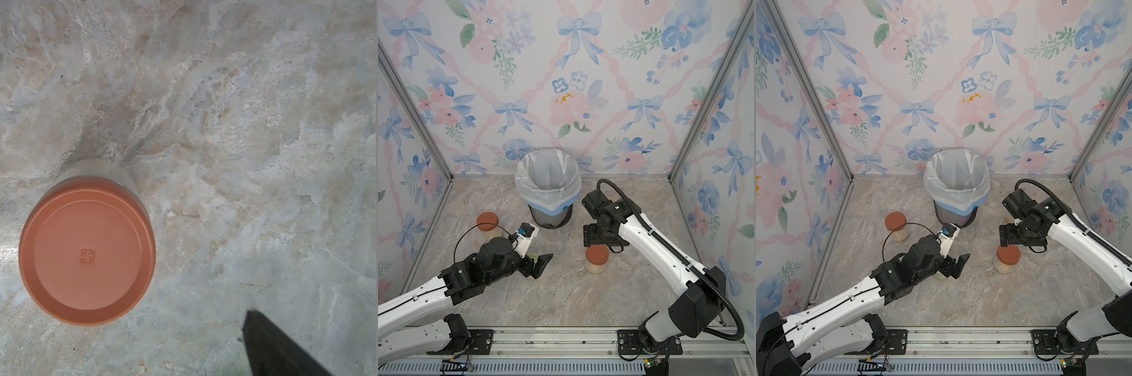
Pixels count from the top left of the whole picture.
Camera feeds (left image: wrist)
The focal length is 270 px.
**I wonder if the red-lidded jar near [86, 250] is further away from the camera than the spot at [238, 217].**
no

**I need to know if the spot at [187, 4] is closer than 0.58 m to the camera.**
yes

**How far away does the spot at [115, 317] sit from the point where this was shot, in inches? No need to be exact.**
6 in

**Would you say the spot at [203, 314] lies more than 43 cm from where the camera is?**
no

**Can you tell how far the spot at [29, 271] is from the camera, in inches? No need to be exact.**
5 in

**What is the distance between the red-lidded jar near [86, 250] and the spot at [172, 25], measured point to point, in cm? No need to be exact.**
20 cm

